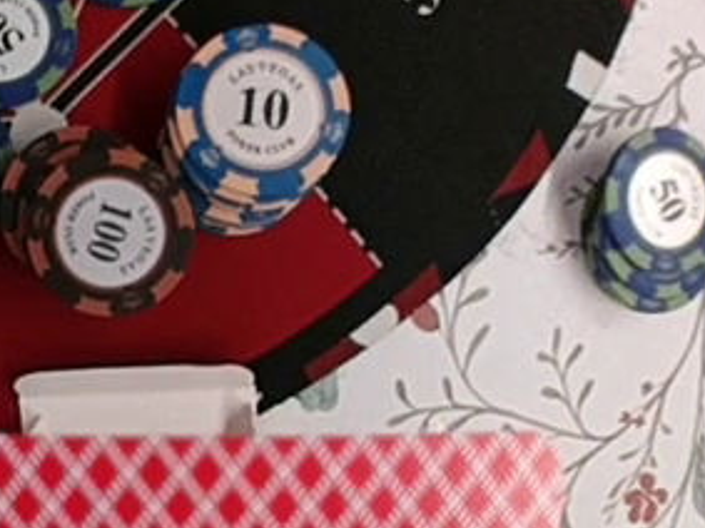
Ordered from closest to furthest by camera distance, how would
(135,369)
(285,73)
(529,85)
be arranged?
(285,73), (135,369), (529,85)

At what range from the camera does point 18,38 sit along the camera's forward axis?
0.203 m

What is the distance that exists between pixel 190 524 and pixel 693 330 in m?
0.224

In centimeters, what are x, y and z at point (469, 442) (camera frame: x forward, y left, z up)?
(6.5, -0.9, -1.4)

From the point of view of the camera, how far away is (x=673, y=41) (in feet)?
0.799

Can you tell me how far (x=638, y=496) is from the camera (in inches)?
9.93

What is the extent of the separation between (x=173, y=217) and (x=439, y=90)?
0.083 metres

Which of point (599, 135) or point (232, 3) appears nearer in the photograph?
point (232, 3)

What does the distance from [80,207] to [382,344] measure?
0.296 ft

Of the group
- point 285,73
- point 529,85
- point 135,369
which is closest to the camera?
point 285,73

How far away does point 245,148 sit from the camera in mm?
191

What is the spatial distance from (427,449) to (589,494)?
204 mm

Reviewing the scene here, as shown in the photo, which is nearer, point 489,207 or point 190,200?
point 190,200

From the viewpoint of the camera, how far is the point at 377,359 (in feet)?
0.766

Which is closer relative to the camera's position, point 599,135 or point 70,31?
point 70,31

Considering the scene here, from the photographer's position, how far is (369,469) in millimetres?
63

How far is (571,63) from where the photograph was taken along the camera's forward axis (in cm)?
23.6

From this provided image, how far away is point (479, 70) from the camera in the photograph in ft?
0.758

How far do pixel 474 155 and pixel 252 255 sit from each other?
6.7cm

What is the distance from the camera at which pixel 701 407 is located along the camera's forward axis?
0.254 meters

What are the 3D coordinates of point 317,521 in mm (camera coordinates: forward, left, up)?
(63, 2, -20)

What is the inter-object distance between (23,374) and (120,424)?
0.101 ft

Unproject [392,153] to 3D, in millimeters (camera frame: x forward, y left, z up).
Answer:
(228, -11, 30)
